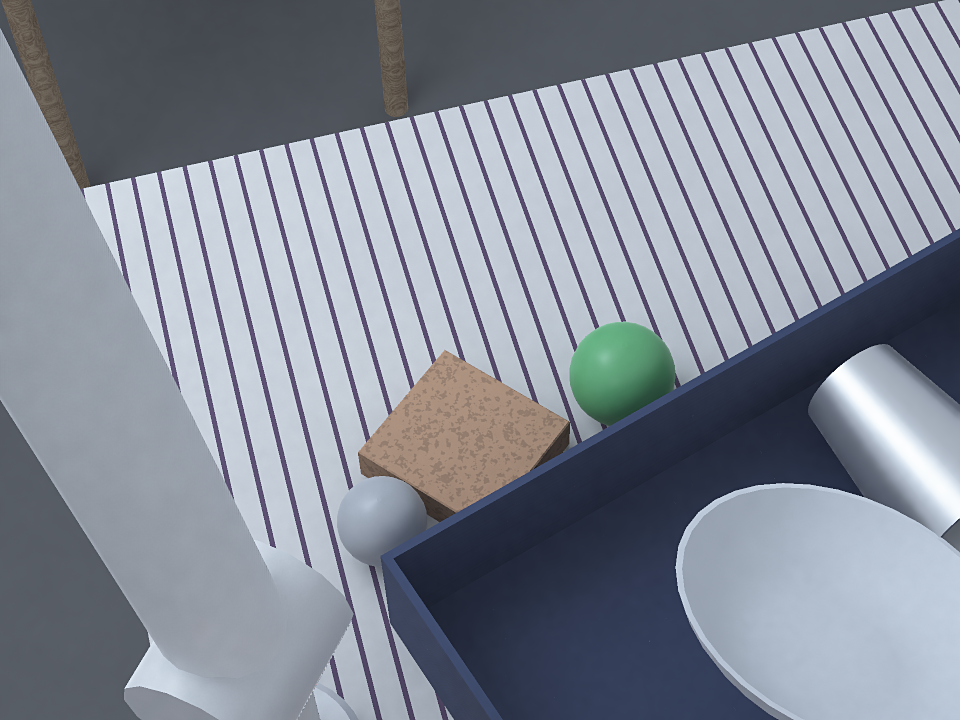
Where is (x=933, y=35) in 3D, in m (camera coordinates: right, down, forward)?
(0.286, -0.205, 1.122)

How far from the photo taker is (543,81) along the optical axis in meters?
2.116

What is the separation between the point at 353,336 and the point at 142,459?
42.8 cm

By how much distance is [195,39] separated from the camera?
7.102ft

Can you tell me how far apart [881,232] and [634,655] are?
309 mm

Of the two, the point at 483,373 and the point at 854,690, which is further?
the point at 483,373

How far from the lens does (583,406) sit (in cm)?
94.5

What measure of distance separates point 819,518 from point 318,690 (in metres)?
0.256

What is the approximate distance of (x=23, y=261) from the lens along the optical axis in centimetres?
49.9

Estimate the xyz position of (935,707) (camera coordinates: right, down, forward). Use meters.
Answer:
(0.205, 0.156, 0.800)

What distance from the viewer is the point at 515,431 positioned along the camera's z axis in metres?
0.940

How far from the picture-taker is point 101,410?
55.6 cm

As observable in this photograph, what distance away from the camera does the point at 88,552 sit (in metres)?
1.782

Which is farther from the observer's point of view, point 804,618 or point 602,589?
point 602,589

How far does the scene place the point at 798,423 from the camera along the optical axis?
3.162ft

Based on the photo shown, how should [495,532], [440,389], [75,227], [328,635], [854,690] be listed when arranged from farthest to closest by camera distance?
1. [440,389]
2. [495,532]
3. [854,690]
4. [328,635]
5. [75,227]

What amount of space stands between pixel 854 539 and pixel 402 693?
23.5 centimetres
